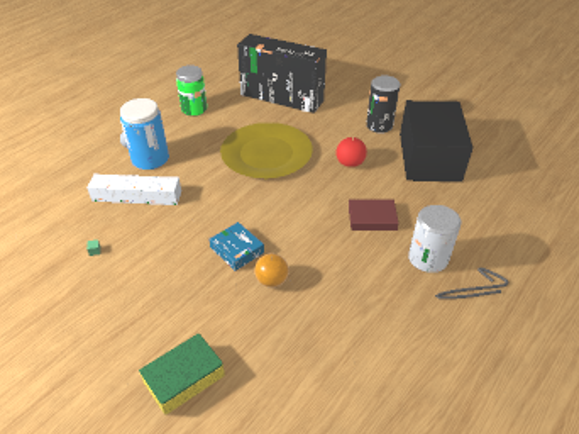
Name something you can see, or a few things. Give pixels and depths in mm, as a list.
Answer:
- box (134, 189): 1121 mm
- jar (144, 133): 1157 mm
- plate (266, 150): 1278 mm

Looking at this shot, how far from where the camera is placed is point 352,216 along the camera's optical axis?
1.09 meters

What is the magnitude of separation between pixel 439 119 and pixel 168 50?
0.89m

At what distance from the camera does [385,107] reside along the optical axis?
1.28 meters

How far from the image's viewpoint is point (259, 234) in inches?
42.54

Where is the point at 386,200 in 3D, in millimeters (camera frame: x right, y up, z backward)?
(201, 33, -1123)

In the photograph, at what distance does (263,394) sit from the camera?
32.57 inches

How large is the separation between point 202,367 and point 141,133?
56.8 cm

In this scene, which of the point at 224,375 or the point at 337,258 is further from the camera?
the point at 337,258

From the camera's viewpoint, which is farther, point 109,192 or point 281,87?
point 281,87

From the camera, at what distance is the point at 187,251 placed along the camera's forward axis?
3.432 feet

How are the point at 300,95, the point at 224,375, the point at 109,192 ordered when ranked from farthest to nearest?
the point at 300,95, the point at 109,192, the point at 224,375

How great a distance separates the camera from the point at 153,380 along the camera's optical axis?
79.9 centimetres

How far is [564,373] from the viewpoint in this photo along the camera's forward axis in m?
0.86

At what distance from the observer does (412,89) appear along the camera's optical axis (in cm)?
147.8

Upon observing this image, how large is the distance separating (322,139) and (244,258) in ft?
1.43

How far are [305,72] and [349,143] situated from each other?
0.815ft

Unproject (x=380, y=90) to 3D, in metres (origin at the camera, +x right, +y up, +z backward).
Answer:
(0.206, 0.288, -1.251)
